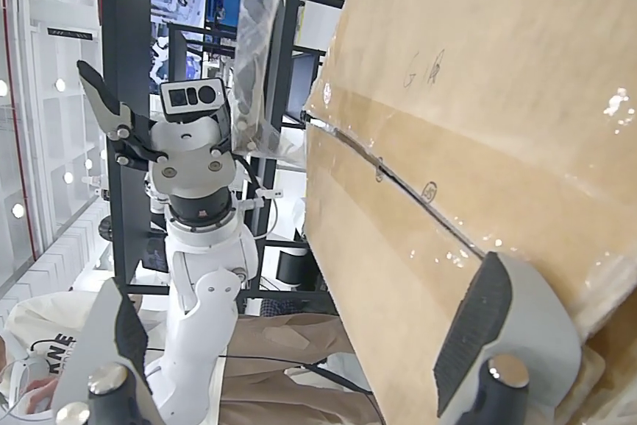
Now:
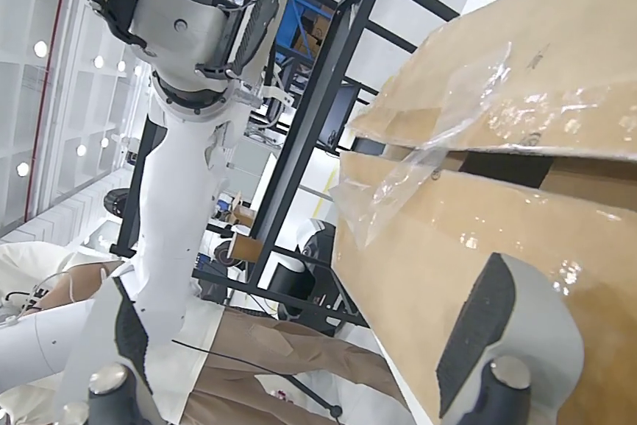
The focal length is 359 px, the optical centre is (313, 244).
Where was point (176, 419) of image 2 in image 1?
out of view
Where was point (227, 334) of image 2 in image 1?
[241, 342]
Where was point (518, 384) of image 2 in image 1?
on the gripper
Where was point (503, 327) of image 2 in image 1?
on the gripper
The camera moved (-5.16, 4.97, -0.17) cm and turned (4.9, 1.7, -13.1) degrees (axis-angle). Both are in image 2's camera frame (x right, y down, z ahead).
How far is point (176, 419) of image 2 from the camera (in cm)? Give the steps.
Same point in image 1: out of view, so can't triangulate
Depth ≈ 81.9 cm
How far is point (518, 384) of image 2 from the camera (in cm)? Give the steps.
Same point in image 1: it moves with the camera, so can't triangulate
Depth ≈ 7.1 cm
